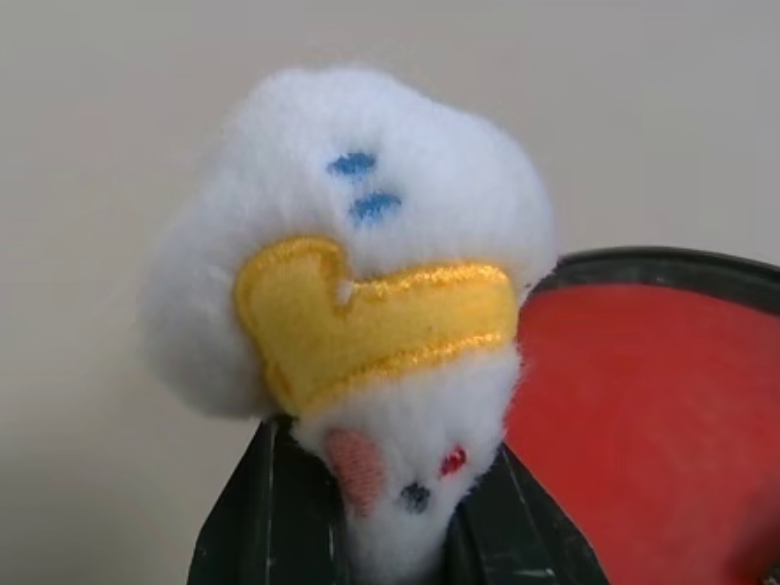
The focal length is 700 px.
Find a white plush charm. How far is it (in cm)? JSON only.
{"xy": [358, 252], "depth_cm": 6.7}
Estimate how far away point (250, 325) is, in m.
0.073
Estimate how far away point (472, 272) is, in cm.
7.0
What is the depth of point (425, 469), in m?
0.067
